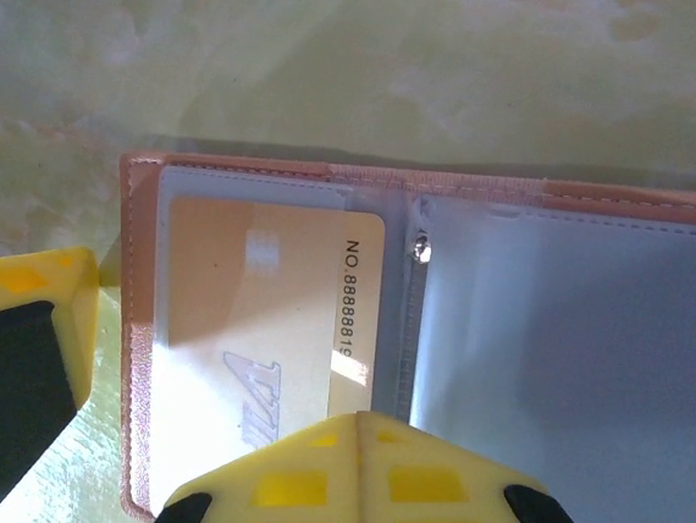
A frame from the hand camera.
<question>Where along the depth axis is the surface at (401, 372), counting from the camera? Give it in centimetres. Roughly is fine.</question>
<answer>Maybe 10 cm.</answer>
<question>Determine whether the surface at (371, 80) or the surface at (160, 78) is closer to the camera.</question>
<answer>The surface at (371, 80) is nearer.</answer>
<question>Quick one: the surface at (12, 216) nearer the lens than the surface at (504, 314)?</question>
<answer>no</answer>
<question>At what distance from the camera does the surface at (667, 396) appear? Give it in centimetres. Roughly is fine.</question>
<answer>9 cm or so.</answer>
<question>How far is the surface at (371, 80) from the surface at (667, 396)? Give it in centimetres. Roughly is fine.</question>
<answer>Around 8 cm.</answer>
<question>I'd like to know the distance between the surface at (401, 372) and the surface at (12, 216). Give it in centimetres. Roughly is fine.</question>
<answer>I get 13 cm.</answer>
